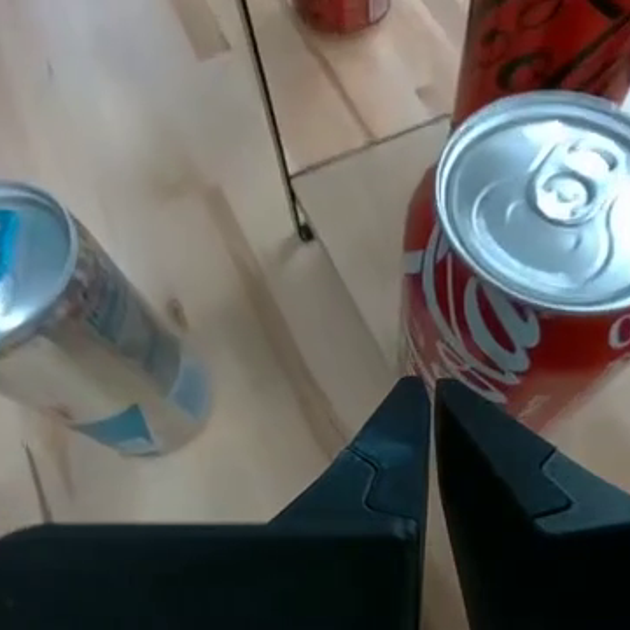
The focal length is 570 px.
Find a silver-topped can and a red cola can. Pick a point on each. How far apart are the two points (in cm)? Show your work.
Silver-topped can: at (2, 296), depth ≈ 14.5 cm
Red cola can: at (552, 247), depth ≈ 10.9 cm
Offset across the image ≈ 13.1 cm
Depth offset = 14.5 - 10.9 = 3.6 cm
Distance = sqrt(offset across the image^2 + depth offset^2) = sqrt(13.1^2 + 3.6^2) = 13.6 cm
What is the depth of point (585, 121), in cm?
11.8
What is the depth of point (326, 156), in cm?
33.1
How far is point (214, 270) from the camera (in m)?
0.300
